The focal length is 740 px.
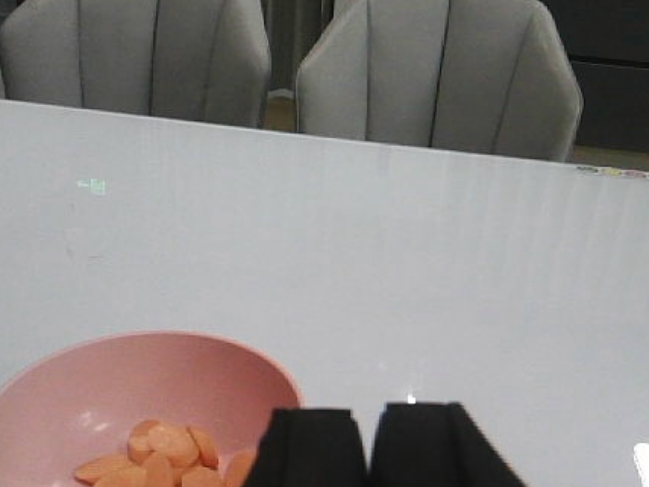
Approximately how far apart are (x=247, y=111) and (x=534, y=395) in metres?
0.950

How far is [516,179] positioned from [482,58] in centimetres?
53.6

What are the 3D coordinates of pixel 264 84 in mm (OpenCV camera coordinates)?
(-103, -274, 1300)

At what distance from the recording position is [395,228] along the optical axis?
0.677 meters

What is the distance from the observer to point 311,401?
1.420ft

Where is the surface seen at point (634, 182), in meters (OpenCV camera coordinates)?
(0.351, -0.069, 0.839)

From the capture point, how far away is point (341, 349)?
48.6 centimetres

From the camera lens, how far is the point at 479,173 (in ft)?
2.744

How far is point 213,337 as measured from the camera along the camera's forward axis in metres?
0.386

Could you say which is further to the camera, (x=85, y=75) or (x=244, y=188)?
(x=85, y=75)

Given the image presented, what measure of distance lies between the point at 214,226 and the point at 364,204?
0.156 metres

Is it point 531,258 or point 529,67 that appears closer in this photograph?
point 531,258

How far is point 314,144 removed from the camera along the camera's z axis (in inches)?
34.96

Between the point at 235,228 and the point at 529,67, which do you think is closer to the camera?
the point at 235,228

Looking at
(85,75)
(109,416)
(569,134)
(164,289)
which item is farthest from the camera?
(85,75)

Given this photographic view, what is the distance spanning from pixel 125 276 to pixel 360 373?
0.202m

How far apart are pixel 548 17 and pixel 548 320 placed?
2.880ft

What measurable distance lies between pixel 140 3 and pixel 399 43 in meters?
0.489

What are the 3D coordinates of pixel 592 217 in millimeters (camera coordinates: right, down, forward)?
(266, -26, 735)

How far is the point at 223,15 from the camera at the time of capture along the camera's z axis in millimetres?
1347

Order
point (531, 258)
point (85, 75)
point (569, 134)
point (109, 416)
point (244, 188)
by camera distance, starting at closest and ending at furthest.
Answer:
point (109, 416), point (531, 258), point (244, 188), point (569, 134), point (85, 75)

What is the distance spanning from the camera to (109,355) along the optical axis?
14.86 inches

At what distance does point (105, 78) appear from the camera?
1420mm
